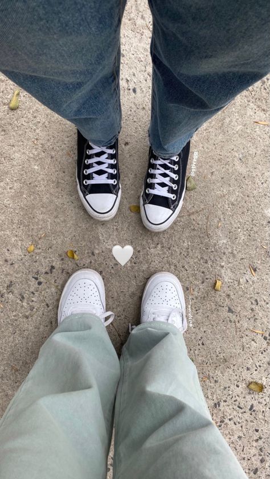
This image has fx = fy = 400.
Query: Tell me the distance from the viewpoint to the black converse sneaker near (98, 178).
Result: 898 millimeters
Query: I'd like to know which is nearer the camera: pixel (17, 116) or pixel (3, 15).
Result: pixel (3, 15)
Query: depth of the white sneaker near (164, 301)
Result: 906 millimeters
Query: Report the depth value at pixel (195, 174).
Result: 973 millimeters
Query: depth from camera for pixel (228, 389)
Result: 918 millimeters
Query: Tell me the distance between the black converse sneaker near (98, 178) and the white sneaker near (164, 301).
Result: 312 millimeters
